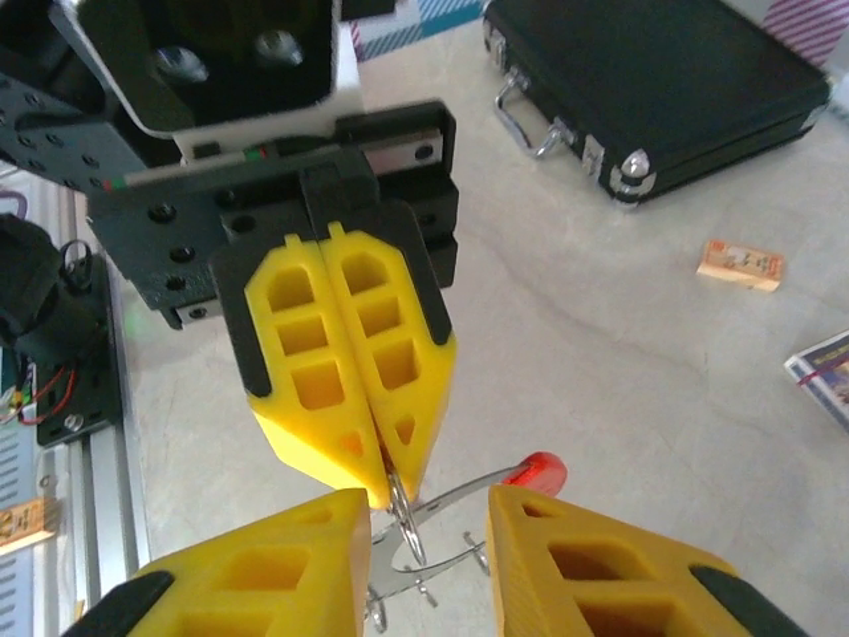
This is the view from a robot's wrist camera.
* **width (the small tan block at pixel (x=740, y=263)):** 3 centimetres.
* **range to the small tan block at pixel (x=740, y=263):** 42 centimetres.
